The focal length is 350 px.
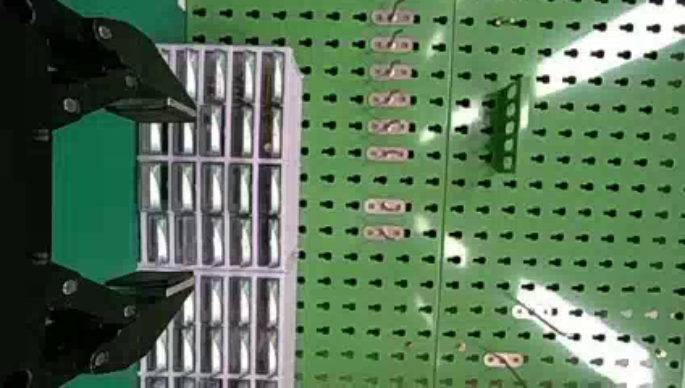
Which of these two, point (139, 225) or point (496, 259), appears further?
point (496, 259)

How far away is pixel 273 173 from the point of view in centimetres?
56.2

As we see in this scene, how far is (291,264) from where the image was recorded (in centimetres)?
65.7

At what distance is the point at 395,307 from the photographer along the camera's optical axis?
2.545 ft

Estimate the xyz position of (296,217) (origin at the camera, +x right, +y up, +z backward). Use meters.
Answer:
(-0.096, -0.040, -0.701)

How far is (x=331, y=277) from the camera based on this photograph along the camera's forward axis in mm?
749

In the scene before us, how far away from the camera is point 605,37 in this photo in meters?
0.711

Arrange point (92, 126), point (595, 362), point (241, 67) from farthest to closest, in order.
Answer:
point (595, 362)
point (241, 67)
point (92, 126)

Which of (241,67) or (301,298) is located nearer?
(241,67)

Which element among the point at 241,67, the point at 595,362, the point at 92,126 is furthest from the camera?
the point at 595,362

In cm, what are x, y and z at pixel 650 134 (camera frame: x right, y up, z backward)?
(64.2, 13.1, -72.4)

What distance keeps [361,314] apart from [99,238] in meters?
0.506

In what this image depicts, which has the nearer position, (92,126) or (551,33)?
(92,126)

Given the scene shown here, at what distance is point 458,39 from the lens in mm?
713

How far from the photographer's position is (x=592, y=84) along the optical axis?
0.714 meters

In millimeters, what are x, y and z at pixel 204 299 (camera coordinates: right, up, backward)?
(-231, -170, -575)

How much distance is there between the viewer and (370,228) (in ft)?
2.428

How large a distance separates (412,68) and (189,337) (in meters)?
0.652

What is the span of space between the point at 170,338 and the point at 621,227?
0.908m

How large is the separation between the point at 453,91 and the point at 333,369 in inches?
25.56

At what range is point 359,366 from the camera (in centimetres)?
76.3

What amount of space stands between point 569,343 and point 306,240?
24.36 inches

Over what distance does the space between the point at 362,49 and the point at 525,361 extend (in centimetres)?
76.4
